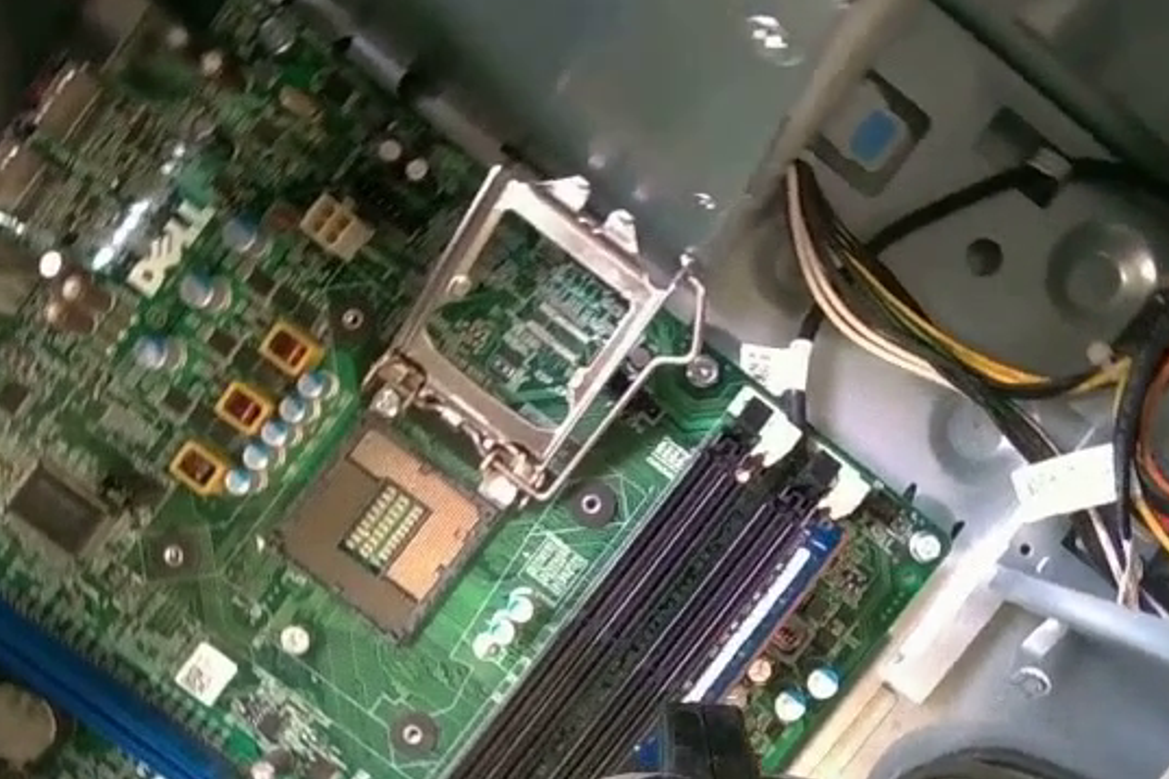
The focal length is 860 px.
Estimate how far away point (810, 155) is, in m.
0.22
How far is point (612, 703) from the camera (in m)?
0.22
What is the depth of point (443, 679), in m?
0.22
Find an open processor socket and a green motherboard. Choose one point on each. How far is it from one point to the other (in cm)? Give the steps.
Open processor socket: pixel (401, 521), depth ≈ 21.7 cm
Green motherboard: pixel (205, 401), depth ≈ 21.3 cm
Gap across the image ≈ 5.7 cm
Depth gap = 21.7 - 21.3 = 0.4 cm
Total distance = sqrt(gap across the image^2 + depth gap^2) = sqrt(5.7^2 + 0.4^2) = 5.7 cm
